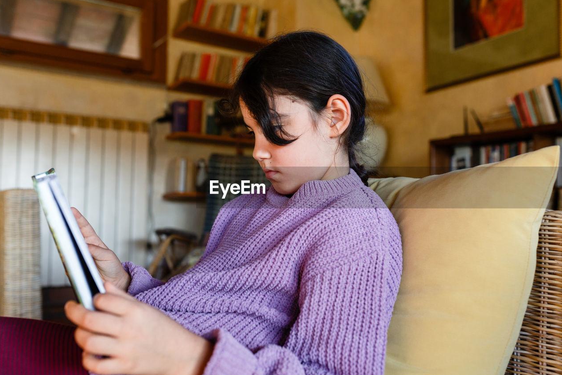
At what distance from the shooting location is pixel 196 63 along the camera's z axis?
296cm

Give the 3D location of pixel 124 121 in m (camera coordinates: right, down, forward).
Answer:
(-1.07, -0.45, 2.89)

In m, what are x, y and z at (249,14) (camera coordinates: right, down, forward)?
(-0.23, -1.26, 3.07)

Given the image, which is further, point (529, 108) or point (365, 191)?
point (529, 108)

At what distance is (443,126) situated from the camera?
2.41 meters

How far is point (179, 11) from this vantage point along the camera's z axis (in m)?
3.06

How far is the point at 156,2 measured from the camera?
296 centimetres

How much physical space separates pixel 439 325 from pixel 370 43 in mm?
2667

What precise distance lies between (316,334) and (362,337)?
0.20ft

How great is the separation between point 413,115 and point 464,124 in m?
0.38

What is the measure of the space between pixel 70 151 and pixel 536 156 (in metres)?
2.76

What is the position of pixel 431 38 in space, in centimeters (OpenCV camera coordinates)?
(88, -87, 248)

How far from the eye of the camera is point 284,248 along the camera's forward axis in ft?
2.12

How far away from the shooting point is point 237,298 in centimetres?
66

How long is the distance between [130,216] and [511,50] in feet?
8.18

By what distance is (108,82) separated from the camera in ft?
9.38

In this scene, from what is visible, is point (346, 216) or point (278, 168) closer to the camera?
point (346, 216)

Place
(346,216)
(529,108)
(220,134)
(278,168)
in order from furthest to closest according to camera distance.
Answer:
(220,134)
(529,108)
(278,168)
(346,216)

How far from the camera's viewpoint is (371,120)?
0.95 meters

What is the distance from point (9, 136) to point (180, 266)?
4.33 feet

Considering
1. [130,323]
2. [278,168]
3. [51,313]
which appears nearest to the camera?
[130,323]

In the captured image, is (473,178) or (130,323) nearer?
(130,323)

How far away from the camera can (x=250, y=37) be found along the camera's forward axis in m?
3.06
